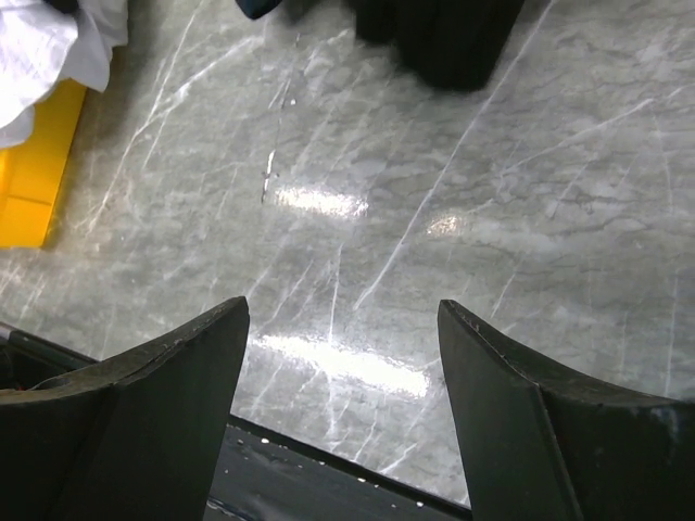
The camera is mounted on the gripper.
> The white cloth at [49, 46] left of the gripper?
yep
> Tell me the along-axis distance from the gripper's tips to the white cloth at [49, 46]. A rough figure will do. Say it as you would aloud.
twenty-eight centimetres
